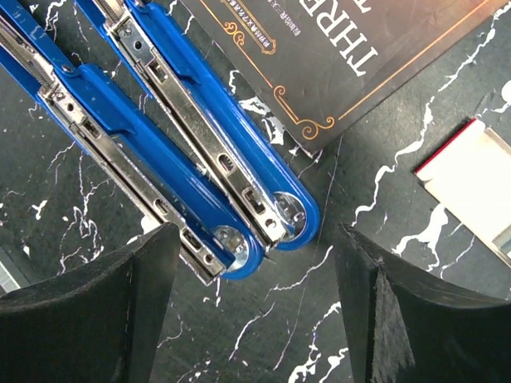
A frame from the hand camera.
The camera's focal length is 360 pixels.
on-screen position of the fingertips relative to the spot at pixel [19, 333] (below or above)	Above.
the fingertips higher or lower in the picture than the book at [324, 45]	Lower.
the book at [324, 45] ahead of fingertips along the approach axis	8 cm.
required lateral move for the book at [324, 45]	Right.
